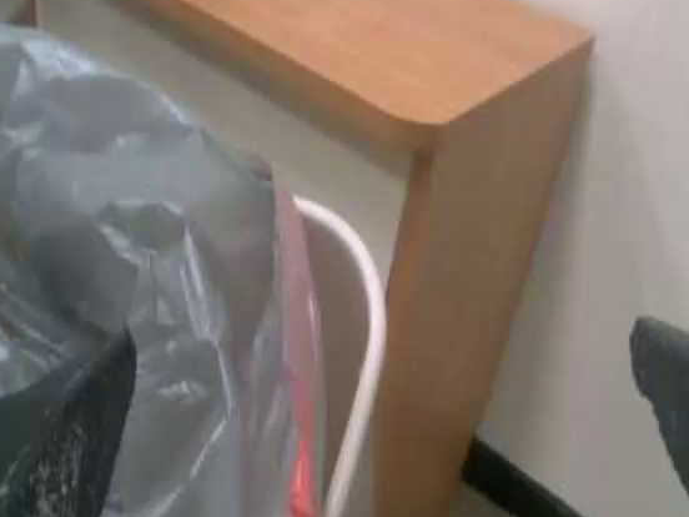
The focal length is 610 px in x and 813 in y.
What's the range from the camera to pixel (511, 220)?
53.5 cm.
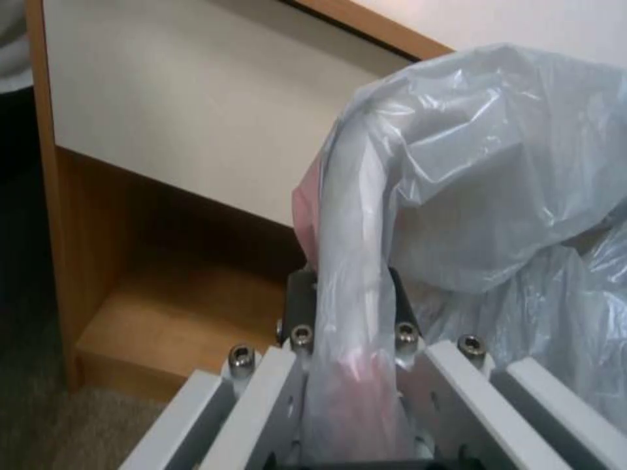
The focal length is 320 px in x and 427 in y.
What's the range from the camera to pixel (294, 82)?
27.4 cm.
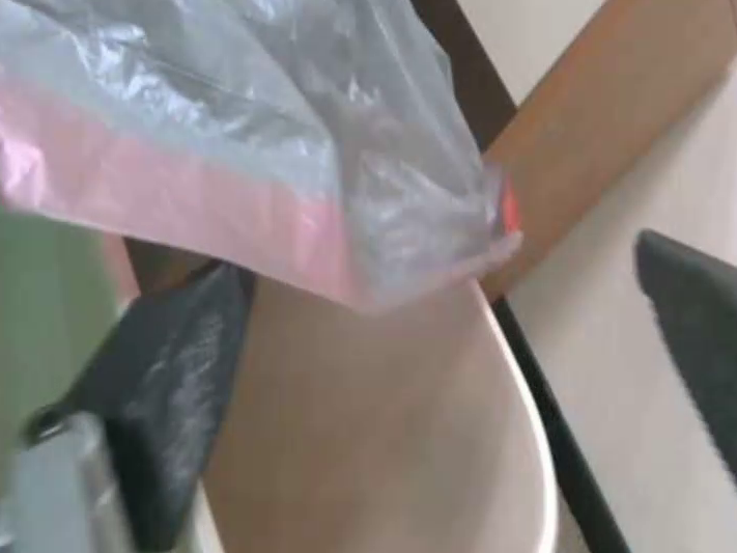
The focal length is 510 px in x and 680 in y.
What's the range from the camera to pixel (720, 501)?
58.2 cm.
